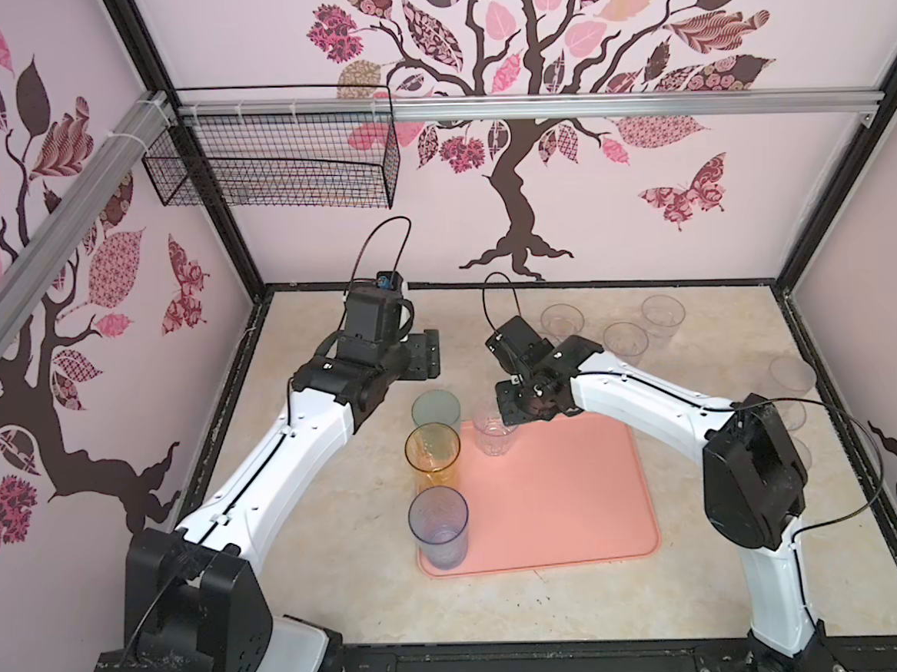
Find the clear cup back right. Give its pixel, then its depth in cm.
(659, 318), 112.7 cm
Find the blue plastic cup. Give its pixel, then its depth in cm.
(438, 513), 80.8 cm
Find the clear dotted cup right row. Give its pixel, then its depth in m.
(793, 375), 1.007 m
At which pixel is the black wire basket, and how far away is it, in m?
(220, 147), 0.961 m
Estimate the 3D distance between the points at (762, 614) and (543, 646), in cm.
30.5
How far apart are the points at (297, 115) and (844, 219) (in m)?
1.041
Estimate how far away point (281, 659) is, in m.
0.567
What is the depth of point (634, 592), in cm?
83.8
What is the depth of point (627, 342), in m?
1.100
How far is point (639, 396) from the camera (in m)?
0.594
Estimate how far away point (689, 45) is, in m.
0.892
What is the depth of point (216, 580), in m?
0.405
